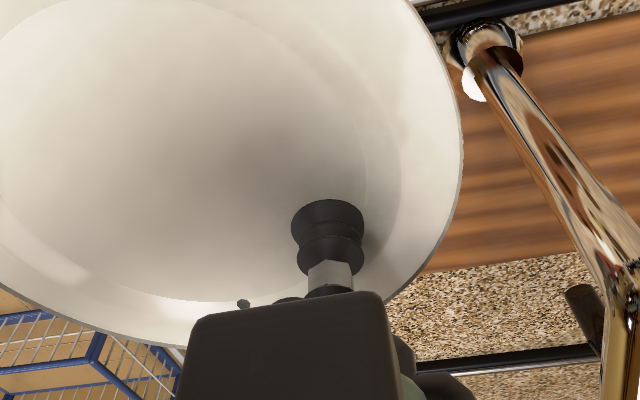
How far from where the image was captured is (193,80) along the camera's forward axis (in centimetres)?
10.4

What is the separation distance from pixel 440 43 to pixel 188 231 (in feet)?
1.406

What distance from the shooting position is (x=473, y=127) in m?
0.528

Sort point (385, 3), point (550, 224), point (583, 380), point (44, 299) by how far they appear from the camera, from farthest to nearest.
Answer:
point (583, 380), point (550, 224), point (44, 299), point (385, 3)

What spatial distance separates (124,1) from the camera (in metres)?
0.091

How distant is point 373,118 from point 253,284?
0.262ft

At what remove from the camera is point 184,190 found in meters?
0.126

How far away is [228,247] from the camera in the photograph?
142mm

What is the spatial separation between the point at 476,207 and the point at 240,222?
54.5 cm

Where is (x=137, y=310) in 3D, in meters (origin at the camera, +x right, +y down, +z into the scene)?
(-0.068, 0.041, 0.159)

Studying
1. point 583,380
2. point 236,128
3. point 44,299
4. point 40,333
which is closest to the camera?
point 236,128

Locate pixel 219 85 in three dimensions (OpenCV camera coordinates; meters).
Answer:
(-0.025, -0.028, 0.104)

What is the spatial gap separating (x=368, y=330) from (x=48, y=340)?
94.8 centimetres

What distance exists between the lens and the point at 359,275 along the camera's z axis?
0.470ft

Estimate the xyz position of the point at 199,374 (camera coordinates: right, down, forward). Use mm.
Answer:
(-17, 25, 61)

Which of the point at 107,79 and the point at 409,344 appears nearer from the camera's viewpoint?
the point at 107,79

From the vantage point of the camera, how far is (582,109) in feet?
1.680

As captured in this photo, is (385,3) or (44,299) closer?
(385,3)

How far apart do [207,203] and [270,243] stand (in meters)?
0.025

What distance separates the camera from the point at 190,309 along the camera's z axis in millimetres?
161

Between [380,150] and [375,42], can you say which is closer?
[375,42]

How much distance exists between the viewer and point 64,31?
0.315 ft

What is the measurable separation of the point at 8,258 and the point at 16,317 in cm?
78.8
